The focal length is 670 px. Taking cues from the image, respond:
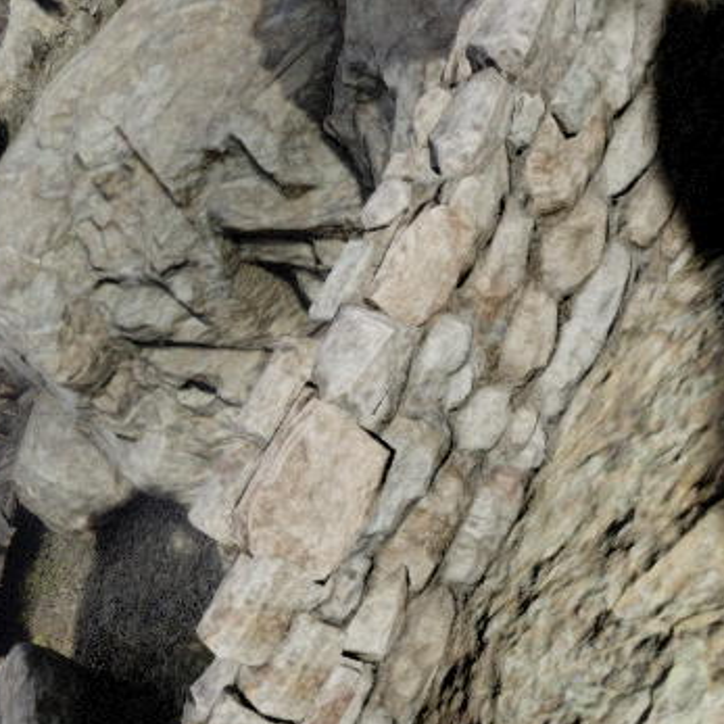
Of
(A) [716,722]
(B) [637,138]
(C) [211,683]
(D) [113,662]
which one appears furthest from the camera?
(D) [113,662]

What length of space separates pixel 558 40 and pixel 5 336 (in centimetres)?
1451

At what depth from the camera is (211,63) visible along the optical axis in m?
8.72

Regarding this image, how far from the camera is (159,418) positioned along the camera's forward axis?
11.3 m

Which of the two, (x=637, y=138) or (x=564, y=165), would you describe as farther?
(x=637, y=138)

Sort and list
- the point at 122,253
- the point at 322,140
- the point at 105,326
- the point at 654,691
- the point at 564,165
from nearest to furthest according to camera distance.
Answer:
the point at 654,691
the point at 564,165
the point at 322,140
the point at 122,253
the point at 105,326

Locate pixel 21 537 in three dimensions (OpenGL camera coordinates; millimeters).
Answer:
(-9359, -4844, -17460)

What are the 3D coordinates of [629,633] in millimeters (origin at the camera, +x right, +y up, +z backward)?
(539, -551, -1289)

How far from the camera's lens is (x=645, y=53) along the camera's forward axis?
5.40 ft

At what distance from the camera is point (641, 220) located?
5.72 feet

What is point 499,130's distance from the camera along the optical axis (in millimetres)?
1371

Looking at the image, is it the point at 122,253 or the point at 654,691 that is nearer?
the point at 654,691

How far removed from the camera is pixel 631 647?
1.27 m

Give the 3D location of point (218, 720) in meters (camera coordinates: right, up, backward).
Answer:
(-0.29, -0.72, -1.22)

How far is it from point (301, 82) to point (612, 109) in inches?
276

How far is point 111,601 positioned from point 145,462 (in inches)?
149

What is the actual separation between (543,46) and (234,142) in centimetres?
749

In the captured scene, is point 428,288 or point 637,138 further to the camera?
point 637,138

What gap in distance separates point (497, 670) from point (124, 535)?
14266 mm

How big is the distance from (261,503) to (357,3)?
6.45m

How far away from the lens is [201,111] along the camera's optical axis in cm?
863

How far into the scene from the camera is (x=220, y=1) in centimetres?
886

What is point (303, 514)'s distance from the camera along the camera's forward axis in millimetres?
1193
